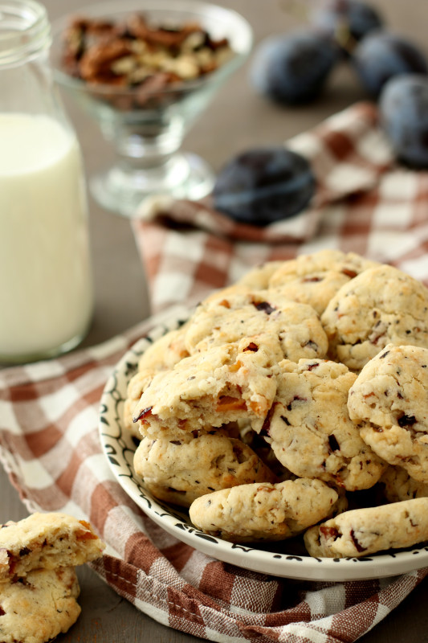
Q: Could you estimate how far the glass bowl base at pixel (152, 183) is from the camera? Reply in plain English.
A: 0.574 metres or so.
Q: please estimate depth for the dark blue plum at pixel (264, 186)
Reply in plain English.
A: The camera is 0.528 metres from the dark blue plum at pixel (264, 186).
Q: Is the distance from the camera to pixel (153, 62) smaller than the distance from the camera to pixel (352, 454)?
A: no
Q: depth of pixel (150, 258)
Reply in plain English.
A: Looks like 0.510 metres.
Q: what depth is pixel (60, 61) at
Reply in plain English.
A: About 0.561 metres.
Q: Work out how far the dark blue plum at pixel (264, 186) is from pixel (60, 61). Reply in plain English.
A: About 0.121 metres, straight-line.
